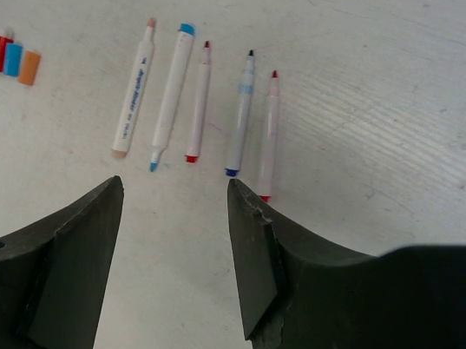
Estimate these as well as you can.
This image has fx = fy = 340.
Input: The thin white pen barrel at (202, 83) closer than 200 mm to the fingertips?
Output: Yep.
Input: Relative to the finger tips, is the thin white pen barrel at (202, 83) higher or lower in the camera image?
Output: Higher.
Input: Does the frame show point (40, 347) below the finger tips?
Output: Yep.
